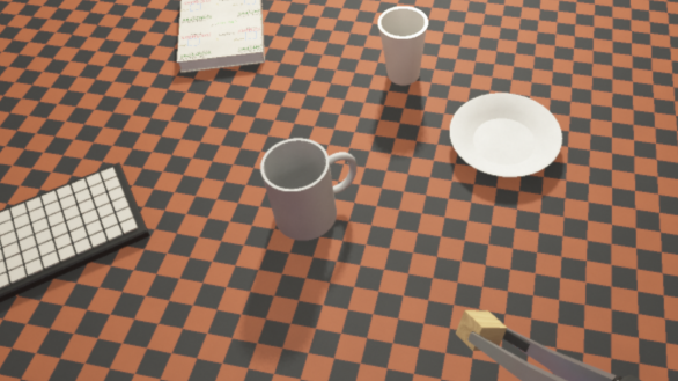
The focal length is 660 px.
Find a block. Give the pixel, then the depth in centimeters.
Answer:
(480, 327), 60.0 centimeters

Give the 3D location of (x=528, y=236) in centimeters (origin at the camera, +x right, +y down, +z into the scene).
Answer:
(23.6, 5.8, 80.2)

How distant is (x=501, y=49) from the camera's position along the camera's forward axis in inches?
39.77

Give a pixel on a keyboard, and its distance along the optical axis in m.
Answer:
(6, 254), 0.837 m

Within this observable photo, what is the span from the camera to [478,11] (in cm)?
107.0

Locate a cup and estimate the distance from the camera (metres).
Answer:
(403, 49), 0.912 metres

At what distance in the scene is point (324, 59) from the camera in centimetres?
102.7

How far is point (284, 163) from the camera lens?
0.820 m

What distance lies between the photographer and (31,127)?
98.8 cm

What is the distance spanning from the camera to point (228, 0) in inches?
43.28

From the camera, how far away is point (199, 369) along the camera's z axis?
0.742m

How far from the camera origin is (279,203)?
2.546 ft

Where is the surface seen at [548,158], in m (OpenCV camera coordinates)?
(0.280, -0.043, 0.849)

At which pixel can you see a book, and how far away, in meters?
(221, 26), 1.060 meters
